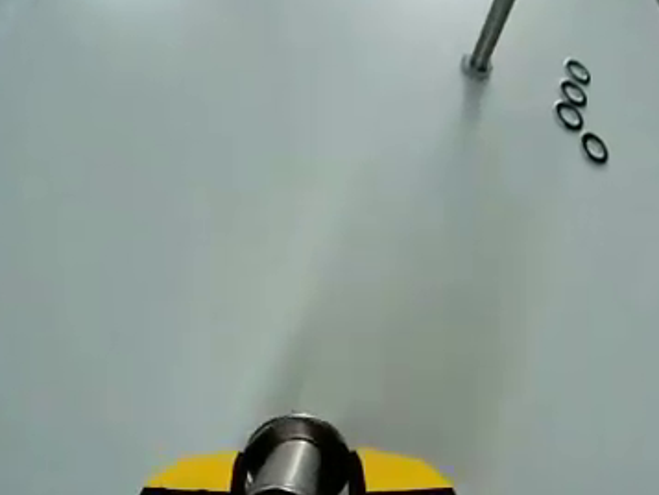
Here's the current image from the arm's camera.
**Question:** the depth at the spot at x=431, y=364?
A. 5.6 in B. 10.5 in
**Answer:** A

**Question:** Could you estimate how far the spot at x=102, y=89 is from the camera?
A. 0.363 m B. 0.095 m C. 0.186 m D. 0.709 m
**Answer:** C

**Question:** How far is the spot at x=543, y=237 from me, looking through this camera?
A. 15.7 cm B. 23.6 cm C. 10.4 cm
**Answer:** A

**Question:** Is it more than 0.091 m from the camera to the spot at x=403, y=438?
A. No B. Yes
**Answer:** B

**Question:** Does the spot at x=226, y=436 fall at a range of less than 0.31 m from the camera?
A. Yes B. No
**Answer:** A

